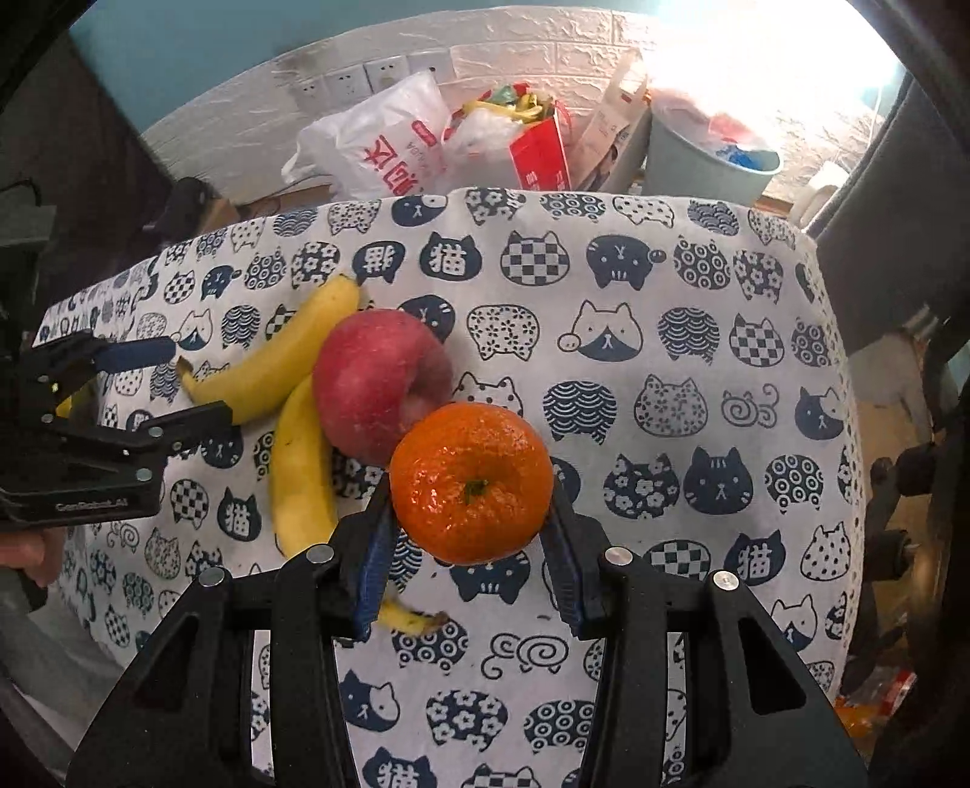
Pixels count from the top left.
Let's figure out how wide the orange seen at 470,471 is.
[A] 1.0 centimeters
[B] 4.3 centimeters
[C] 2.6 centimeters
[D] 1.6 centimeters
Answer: [B]
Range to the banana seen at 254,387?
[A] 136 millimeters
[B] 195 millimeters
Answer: [B]
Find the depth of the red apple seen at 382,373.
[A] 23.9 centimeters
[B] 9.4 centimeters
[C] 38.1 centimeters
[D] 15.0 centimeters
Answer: [D]
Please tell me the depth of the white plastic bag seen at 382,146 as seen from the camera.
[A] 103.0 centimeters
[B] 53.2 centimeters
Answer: [B]
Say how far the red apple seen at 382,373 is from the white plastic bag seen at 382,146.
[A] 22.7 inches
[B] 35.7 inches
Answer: [A]
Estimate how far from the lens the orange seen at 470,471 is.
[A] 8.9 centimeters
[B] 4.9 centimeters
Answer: [A]
